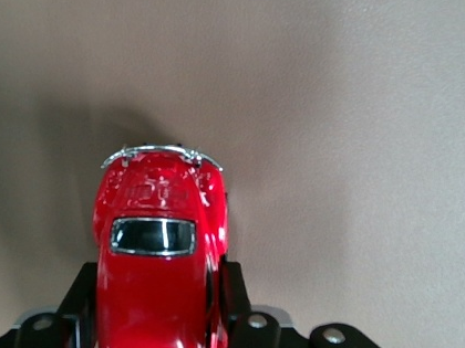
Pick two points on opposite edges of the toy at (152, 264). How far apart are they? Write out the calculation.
Actual span: about 3.6 cm
Edges: (99, 264), (218, 264)
Span in pixels = 218 - 99 = 119 px
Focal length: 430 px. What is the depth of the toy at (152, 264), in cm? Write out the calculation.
Depth = focal length * actual span / span in pixels = 430 * 3.6 / 119 = 13.0 cm
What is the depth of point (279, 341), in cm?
11.2
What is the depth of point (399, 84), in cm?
13.8
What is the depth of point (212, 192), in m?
0.138
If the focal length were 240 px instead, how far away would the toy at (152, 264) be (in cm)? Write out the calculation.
Depth = focal length * actual span / span in pixels = 240 * 3.6 / 119 = 7.3 cm
